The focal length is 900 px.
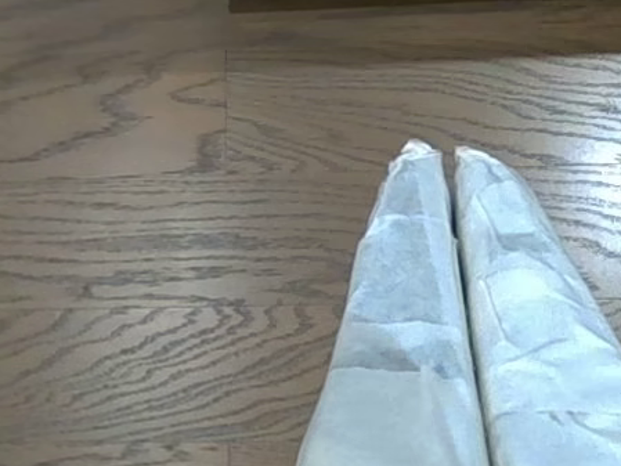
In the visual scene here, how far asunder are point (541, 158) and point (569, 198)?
0.152 ft

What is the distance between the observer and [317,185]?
0.881 m

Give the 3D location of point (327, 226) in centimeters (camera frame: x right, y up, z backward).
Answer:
(1.6, 0.7, -87.6)

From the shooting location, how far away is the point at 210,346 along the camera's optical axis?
0.881 m

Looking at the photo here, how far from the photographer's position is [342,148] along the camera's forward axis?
0.881m

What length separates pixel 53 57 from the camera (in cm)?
92.9

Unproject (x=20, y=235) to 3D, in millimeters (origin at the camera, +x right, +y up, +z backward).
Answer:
(-288, -3, -916)

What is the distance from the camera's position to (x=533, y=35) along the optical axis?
86.5 centimetres

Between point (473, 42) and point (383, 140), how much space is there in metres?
0.131

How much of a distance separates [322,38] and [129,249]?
28.3cm

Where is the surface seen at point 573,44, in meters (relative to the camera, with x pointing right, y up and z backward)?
(0.254, 0.182, -0.859)

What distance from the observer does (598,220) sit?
841 mm

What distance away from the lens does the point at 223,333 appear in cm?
88.1

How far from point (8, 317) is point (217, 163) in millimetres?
256

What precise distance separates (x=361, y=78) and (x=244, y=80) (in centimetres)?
11.7

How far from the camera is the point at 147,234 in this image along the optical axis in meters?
0.900

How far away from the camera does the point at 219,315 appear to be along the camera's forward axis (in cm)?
88.3
